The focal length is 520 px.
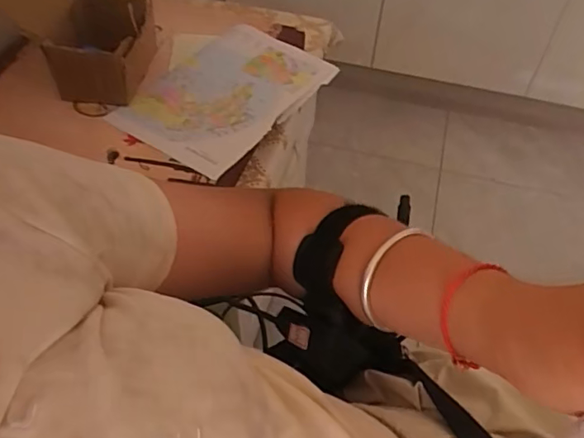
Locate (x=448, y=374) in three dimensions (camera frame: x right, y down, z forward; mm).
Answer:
(112, 111, 371)

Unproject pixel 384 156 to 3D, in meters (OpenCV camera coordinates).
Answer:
(0.231, -0.156, 1.303)

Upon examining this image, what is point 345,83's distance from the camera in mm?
1280

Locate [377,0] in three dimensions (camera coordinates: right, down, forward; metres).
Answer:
(0.182, -0.467, 1.120)

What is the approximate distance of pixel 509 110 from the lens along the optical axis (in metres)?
1.257

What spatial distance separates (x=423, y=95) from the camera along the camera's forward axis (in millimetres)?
1274

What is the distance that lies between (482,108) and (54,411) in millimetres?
1271

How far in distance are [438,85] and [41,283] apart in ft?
3.967

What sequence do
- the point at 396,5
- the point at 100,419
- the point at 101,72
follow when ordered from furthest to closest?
the point at 396,5, the point at 101,72, the point at 100,419

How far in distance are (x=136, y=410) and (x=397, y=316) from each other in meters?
0.167

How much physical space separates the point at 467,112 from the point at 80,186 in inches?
46.54

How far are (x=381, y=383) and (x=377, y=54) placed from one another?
3.567 feet

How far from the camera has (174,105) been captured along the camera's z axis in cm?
61.9

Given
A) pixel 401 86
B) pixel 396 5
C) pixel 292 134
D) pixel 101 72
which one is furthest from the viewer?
pixel 401 86

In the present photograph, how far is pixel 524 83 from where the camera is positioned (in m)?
1.401

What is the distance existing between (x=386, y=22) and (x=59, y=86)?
2.629 ft

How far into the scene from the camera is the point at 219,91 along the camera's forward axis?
62.6cm

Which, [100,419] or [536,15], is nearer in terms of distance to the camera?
[100,419]

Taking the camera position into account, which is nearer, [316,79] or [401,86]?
[316,79]

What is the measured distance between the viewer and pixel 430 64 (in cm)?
135.6

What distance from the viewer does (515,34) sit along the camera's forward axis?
1278 millimetres

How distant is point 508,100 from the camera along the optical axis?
126.0cm

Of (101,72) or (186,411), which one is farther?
(101,72)
